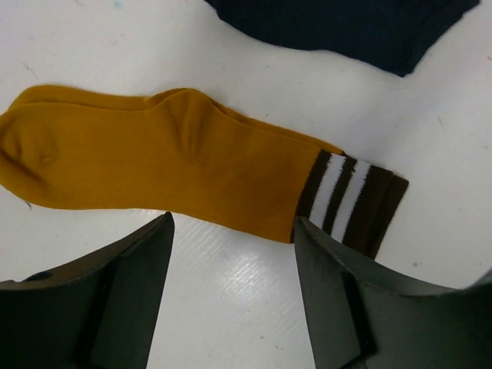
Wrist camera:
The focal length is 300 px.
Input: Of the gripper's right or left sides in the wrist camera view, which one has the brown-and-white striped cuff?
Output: right
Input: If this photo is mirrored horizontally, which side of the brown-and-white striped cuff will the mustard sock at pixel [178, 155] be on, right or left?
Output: right
